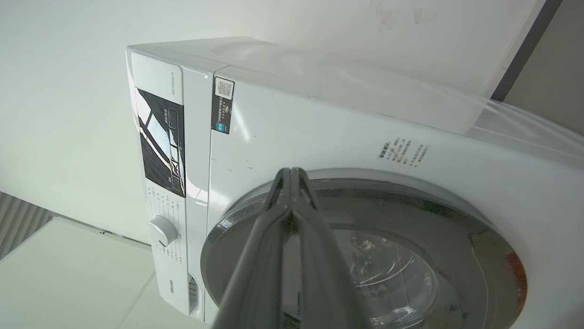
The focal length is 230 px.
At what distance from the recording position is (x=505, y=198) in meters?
0.28

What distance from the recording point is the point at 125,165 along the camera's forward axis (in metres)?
1.10

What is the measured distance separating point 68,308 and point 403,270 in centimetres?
143.6

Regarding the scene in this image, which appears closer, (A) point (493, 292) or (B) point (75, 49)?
(A) point (493, 292)

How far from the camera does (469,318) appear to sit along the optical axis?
13.72 inches

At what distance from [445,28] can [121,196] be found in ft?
5.17

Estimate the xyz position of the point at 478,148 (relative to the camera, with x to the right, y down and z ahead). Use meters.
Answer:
(0.203, -0.018, 0.254)

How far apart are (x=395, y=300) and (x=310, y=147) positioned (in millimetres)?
387

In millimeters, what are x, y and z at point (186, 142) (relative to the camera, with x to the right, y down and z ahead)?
(-143, -30, 310)

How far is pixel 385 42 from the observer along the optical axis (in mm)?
724

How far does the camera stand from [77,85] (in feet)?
3.08

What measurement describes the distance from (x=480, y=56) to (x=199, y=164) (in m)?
0.86

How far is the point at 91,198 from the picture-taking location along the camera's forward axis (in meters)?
1.26

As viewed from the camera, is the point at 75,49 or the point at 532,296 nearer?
the point at 532,296

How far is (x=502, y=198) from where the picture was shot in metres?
0.28

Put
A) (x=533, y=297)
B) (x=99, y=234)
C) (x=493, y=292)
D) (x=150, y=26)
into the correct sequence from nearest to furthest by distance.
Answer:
(x=493, y=292) → (x=533, y=297) → (x=150, y=26) → (x=99, y=234)

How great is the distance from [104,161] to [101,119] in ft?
0.76

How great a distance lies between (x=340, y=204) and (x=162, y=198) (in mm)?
295

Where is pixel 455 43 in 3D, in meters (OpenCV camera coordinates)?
(0.493, -0.366, 0.695)

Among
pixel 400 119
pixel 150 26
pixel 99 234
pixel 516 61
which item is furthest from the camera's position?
pixel 99 234

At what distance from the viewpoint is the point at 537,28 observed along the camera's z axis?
63.4 cm

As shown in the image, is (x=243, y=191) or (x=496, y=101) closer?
(x=243, y=191)

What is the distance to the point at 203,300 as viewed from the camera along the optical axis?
516 mm
